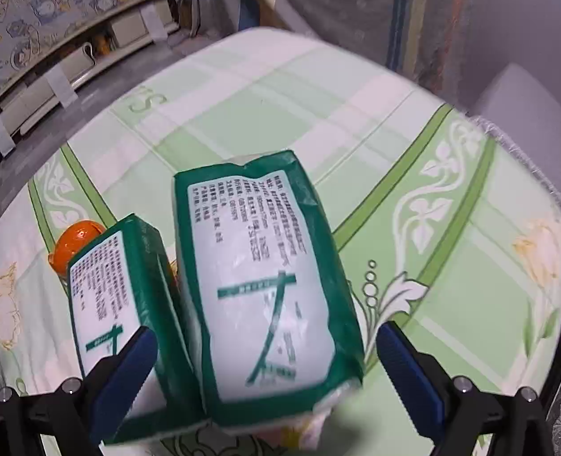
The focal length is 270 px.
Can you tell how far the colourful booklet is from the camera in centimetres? Colourful booklet not visible
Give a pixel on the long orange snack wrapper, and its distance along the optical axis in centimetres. Not in frame
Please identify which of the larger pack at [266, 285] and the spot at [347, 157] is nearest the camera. The larger pack at [266, 285]
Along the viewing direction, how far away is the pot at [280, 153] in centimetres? No pot in view
